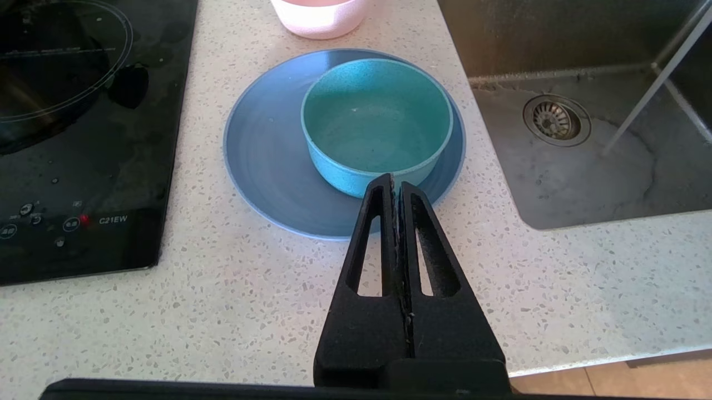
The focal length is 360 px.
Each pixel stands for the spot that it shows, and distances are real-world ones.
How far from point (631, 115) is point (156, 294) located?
0.769m

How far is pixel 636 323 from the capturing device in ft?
0.847

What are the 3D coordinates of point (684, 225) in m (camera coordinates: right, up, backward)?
(0.271, -0.017, -0.296)

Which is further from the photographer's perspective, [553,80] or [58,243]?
[553,80]

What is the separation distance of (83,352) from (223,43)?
329 millimetres

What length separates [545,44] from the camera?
651 millimetres

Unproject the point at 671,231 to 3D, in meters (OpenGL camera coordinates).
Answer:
(0.258, -0.021, -0.293)

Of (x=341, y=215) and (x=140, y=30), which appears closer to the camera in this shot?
(x=341, y=215)

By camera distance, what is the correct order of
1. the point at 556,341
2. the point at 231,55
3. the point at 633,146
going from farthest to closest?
the point at 633,146
the point at 231,55
the point at 556,341

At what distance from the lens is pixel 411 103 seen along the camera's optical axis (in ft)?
1.022

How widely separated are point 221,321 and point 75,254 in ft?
0.437

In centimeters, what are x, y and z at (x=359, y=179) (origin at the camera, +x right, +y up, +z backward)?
(0.2, 1.9, -26.5)

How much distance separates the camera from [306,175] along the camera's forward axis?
31.1 centimetres

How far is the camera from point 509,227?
0.957 feet

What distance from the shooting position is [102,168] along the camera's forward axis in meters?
0.322

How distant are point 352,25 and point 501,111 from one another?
14.65 inches

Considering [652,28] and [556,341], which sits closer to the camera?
[556,341]

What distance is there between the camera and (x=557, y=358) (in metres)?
0.246

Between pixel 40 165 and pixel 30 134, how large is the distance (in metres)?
0.042

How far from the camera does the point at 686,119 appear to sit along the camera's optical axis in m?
0.626

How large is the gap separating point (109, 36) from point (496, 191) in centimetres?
44.9

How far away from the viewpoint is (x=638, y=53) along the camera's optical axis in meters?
0.689

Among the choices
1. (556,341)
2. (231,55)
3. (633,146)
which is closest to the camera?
(556,341)
